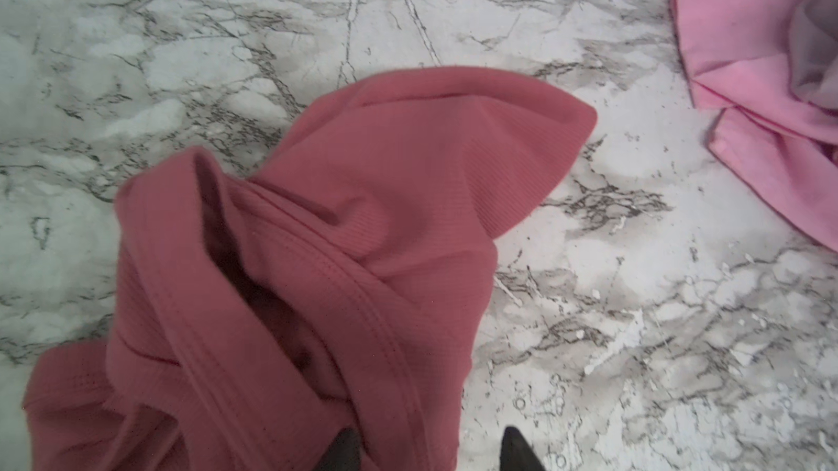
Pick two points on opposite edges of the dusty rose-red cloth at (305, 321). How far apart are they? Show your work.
Real size ≈ 11.7 cm
Edge pixels: (119, 251), (464, 382)
Size in pixels = √((464 − 119)² + (382 − 251)²) = 369 px
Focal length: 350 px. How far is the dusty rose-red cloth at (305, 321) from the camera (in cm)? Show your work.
Depth = focal length × real size / size in pixels = 350 × 11.7 / 369 = 11.1 cm
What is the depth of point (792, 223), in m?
0.222
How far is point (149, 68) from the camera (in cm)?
19.8
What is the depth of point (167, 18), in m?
0.207
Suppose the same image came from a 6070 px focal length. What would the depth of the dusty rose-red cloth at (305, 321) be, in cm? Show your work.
Depth = focal length × real size / size in pixels = 6070 × 11.7 / 369 = 192.5 cm
